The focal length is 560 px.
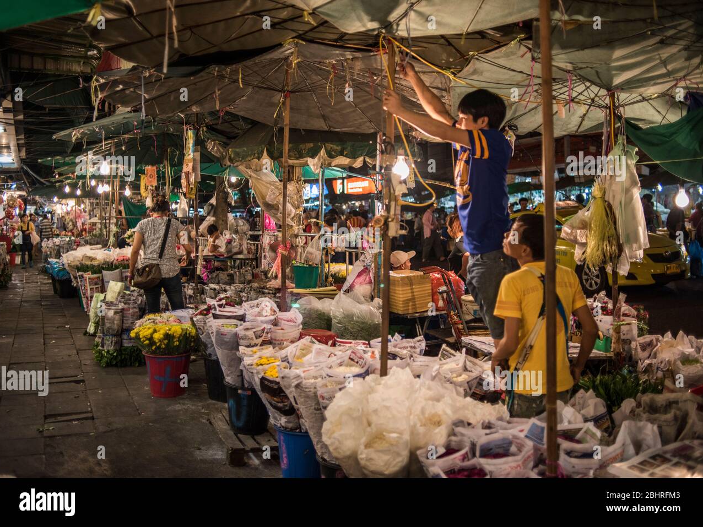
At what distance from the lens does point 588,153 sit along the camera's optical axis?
15770mm

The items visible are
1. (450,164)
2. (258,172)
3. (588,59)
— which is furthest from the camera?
(450,164)

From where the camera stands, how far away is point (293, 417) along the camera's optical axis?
386 centimetres

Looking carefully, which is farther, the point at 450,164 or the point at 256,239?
the point at 450,164

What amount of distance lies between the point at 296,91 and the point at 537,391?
5291mm

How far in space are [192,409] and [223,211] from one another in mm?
11389

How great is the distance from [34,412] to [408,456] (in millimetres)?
4652

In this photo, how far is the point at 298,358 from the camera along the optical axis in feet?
14.4

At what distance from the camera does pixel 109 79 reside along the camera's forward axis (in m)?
5.74

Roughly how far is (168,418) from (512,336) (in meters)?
3.91

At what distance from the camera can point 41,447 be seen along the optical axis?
487 centimetres

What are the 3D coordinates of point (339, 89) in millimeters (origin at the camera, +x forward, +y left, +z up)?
(7382, 164, 2310)

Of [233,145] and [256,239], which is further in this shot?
[256,239]

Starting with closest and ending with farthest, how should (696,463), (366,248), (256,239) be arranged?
(696,463) → (366,248) → (256,239)

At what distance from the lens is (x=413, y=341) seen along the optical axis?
15.7 ft

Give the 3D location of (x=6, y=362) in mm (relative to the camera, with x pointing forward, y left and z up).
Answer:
(7857, 4873, -1395)

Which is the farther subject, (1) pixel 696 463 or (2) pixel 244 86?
(2) pixel 244 86

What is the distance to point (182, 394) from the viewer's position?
6401 millimetres

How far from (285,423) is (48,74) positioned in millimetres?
12057

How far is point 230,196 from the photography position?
57.5 ft

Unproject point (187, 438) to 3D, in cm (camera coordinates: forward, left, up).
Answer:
(512, 152, -161)

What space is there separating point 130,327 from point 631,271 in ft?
31.8

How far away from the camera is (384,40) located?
4555 millimetres
